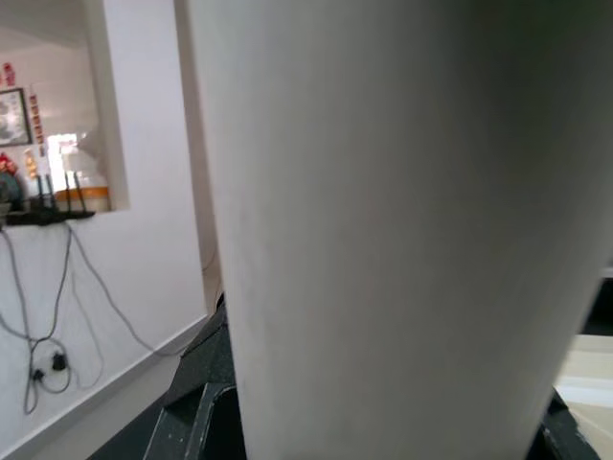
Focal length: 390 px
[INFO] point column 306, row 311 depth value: 2.0 inches
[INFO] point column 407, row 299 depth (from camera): 1.9 inches
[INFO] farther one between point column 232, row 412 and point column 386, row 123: point column 232, row 412
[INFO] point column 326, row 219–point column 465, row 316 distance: 0.9 inches
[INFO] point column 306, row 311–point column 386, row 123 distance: 1.0 inches
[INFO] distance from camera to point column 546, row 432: 2.5 inches
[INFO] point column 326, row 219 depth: 1.8 inches
